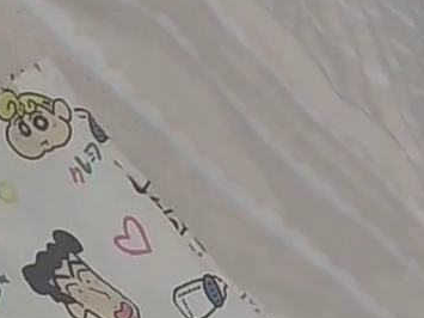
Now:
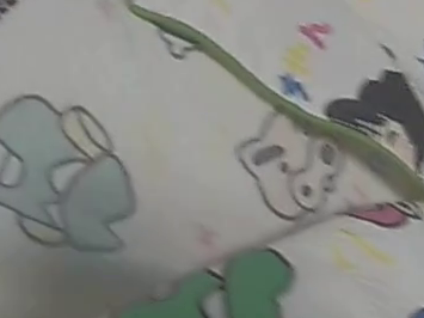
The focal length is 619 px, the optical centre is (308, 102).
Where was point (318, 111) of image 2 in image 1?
out of view
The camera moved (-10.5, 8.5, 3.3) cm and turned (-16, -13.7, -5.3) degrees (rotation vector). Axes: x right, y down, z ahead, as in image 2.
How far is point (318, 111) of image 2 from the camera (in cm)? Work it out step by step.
In image 1: out of view, so can't triangulate
Depth ≈ 21.0 cm
